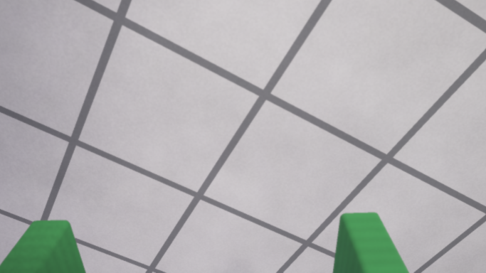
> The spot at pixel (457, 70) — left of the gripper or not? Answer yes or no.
No
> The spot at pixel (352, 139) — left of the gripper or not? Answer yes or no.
No
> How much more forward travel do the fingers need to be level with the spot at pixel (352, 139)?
4.1 cm
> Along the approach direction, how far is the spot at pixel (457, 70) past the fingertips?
3.8 cm
